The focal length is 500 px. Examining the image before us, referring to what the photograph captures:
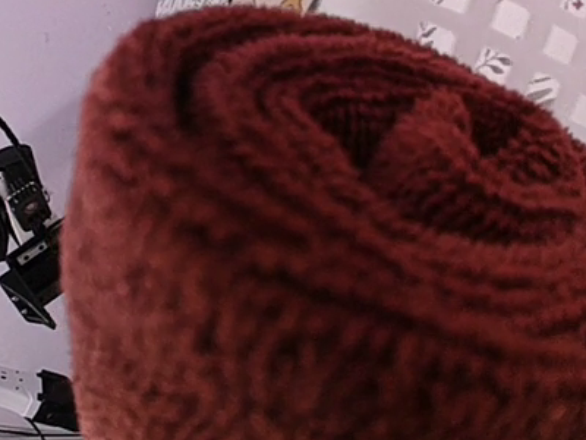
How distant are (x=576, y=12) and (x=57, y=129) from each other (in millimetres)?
867

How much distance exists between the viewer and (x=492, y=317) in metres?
0.041

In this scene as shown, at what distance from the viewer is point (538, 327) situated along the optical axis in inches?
1.66

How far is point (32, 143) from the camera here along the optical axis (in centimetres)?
78.7

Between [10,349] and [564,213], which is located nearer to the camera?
[564,213]

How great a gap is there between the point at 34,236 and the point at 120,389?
1.682 feet

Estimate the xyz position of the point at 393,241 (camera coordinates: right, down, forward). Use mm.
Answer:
(8, 2, 42)

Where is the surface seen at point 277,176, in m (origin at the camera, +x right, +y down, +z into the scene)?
(-0.001, -0.004, 0.041)

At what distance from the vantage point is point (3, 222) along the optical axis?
1.702 ft

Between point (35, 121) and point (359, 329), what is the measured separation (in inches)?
34.92

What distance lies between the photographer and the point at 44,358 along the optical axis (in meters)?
0.910

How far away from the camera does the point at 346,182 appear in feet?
0.143

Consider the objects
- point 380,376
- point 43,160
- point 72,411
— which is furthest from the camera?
point 43,160

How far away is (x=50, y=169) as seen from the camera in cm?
81.6

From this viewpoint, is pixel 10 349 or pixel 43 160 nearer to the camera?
pixel 43 160

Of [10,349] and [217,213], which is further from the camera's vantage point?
[10,349]

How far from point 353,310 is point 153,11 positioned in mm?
900

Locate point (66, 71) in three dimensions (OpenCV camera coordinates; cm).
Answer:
(-39.2, -25.9, 78.0)

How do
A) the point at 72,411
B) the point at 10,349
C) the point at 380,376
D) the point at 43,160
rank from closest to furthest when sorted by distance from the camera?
the point at 380,376 → the point at 72,411 → the point at 43,160 → the point at 10,349

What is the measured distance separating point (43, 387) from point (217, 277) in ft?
2.629

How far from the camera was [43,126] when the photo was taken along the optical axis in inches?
31.05

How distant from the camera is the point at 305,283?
0.038m
